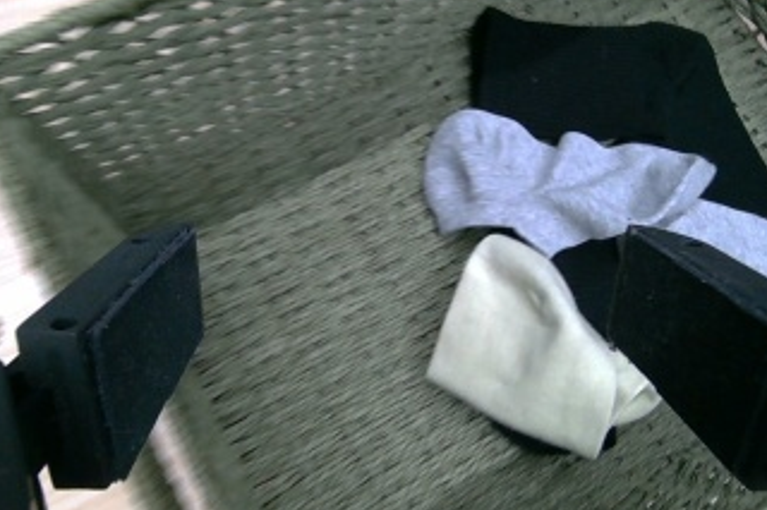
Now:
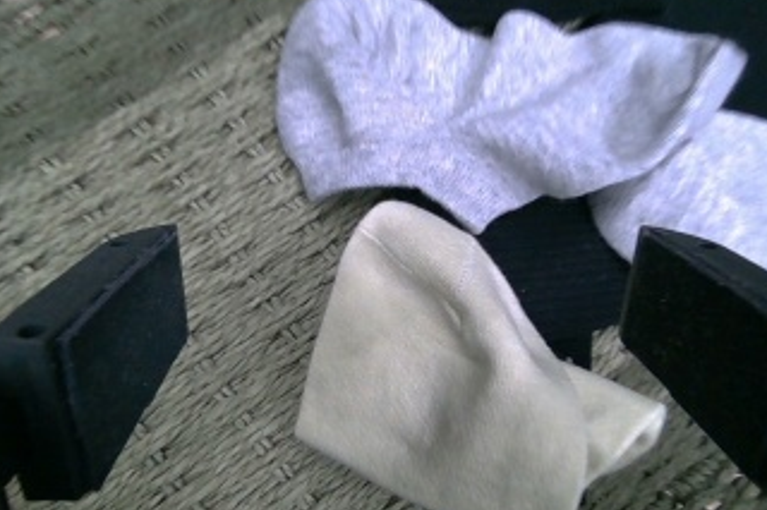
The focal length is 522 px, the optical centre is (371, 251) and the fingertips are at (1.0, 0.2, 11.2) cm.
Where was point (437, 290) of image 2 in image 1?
[526, 284]
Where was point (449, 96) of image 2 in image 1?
[531, 177]
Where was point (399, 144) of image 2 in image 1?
[502, 202]
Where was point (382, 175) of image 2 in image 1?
[491, 219]
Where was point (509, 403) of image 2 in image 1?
[569, 348]
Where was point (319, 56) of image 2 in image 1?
[458, 148]
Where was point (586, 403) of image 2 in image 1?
[615, 362]
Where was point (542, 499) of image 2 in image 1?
[588, 412]
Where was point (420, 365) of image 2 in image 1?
[513, 330]
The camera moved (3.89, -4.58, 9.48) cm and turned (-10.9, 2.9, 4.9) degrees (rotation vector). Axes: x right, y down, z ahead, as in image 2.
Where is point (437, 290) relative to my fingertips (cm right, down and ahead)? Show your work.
In image 1: (526, 284)
Lens distortion: small
With the camera's turn undone = (526, 284) rotated by (10.9, -2.9, -4.9) degrees = (497, 172)
Parallax in y = 172 − 290 = -118 px
Pixels from centre = 172 − 251 = -79 px
Depth = (focal length × move down − pixels from centre × move ahead) / parallax = (522 × (-4.58) − (-79) × 9.48) / (-118) = (-2390.76 − (-748.92)) / (-118) = -1641.84 / (-118) = 13.9 cm
Right of the camera = (x − centre x) × depth / focal length = (437 − 371) × 13.9 / 522 = 1.8 cm
Down from the camera = (y − centre y) × depth / focal length = (290 − 251) × 13.9 / 522 = 1.0 cm
From the fingertips = (right, down, depth) − fingertips = (1.8, 1.0, 13.9) − (1.0, 0.2, 11.2) = (0.8, 0.8, 2.7) cm
If I closed now, would that point be between the fingertips? no
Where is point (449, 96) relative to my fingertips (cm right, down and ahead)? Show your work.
In image 1: (531, 177)
Lens distortion: small
With the camera's turn undone = (531, 177) rotated by (10.9, -2.9, -4.9) degrees = (498, 60)
Parallax in x = 498 − 449 = 49 px
Pixels from centre = 498 − 371 = 127 px
Depth = (focal length × move right − pixels from centre × move ahead) / parallax = (522 × 3.89 − 127 × 9.48) / 49 = (2030.58 − 1203.96) / 49 = 826.62 / 49 = 16.9 cm
Right of the camera = (x − centre x) × depth / focal length = (449 − 371) × 16.9 / 522 = 2.5 cm
Down from the camera = (y − centre y) × depth / focal length = (96 − 251) × 16.9 / 522 = -5.0 cm
From the fingertips = (right, down, depth) − fingertips = (2.5, -5.0, 16.9) − (1.0, 0.2, 11.2) = (1.5, -5.2, 5.7) cm
If I closed now, would that point be between the fingertips? no
